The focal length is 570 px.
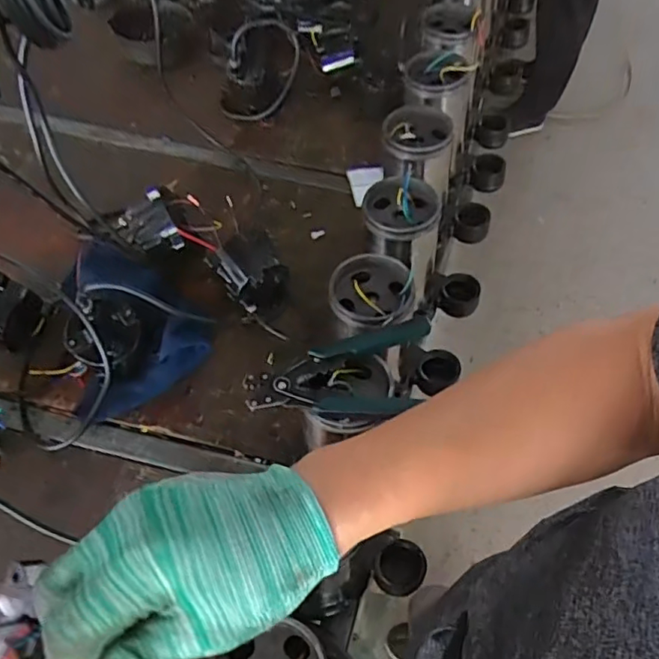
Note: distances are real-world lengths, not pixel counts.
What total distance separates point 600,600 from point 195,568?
0.19m

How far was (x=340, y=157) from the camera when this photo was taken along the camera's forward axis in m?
0.98

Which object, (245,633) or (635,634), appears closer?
(635,634)

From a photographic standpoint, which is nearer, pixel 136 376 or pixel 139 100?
pixel 136 376

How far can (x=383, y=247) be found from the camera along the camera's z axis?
66.8 centimetres

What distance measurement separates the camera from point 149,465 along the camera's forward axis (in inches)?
26.76

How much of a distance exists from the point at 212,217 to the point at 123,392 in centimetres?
27.8

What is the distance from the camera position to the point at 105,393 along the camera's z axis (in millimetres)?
718

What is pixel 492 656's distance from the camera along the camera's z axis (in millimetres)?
304

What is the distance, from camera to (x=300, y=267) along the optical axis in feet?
2.69

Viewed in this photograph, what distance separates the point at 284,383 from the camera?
0.52 metres

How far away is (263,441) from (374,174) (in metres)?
0.48

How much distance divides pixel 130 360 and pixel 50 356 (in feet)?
0.48

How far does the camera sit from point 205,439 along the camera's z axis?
0.70 m

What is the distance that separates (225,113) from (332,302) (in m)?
0.58

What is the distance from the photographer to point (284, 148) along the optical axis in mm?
998

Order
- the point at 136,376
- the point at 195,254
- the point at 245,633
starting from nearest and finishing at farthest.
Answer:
the point at 245,633 → the point at 136,376 → the point at 195,254

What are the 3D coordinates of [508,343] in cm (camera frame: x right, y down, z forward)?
(54.6, 4.9, 173.3)

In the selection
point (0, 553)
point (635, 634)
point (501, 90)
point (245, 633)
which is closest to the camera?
point (635, 634)

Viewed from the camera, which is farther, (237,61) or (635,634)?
(237,61)

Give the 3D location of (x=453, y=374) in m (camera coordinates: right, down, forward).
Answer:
(0.157, 0.060, 0.718)

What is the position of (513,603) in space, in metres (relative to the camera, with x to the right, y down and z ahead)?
(0.117, 0.175, 0.335)

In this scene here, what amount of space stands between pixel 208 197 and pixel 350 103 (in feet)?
0.97
